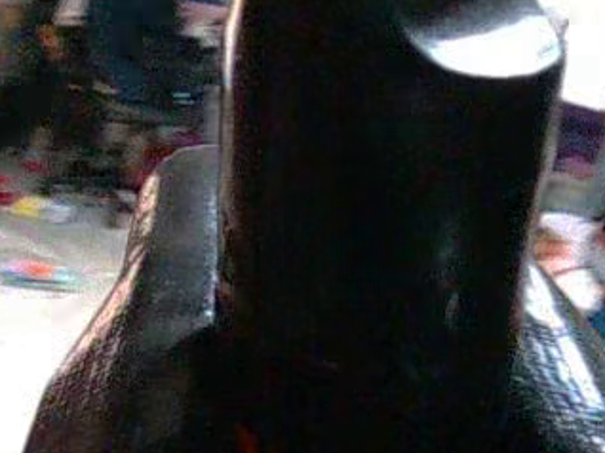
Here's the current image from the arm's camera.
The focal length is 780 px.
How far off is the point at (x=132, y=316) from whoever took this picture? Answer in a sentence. The point at (x=132, y=316) sits about 6.4 cm away.
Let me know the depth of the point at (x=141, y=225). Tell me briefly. About 7.7 cm from the camera.
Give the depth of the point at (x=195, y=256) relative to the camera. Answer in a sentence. The camera is 6.9 cm from the point at (x=195, y=256).
